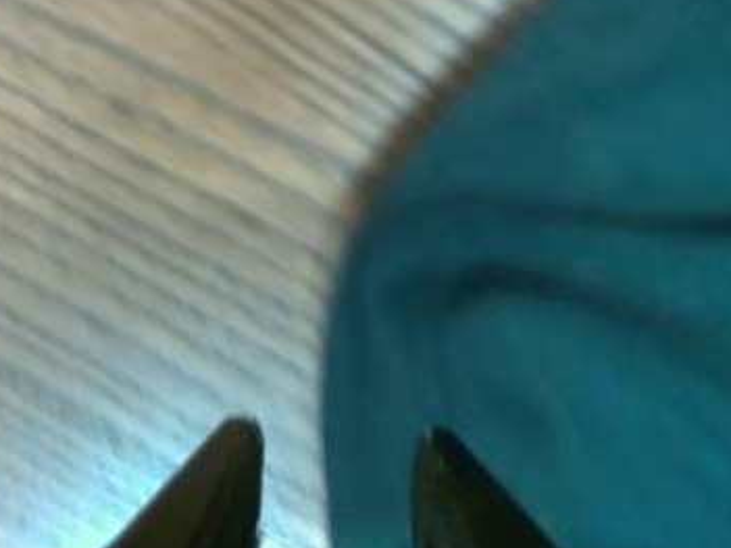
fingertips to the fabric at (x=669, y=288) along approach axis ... 5cm
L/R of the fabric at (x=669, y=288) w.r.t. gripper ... right
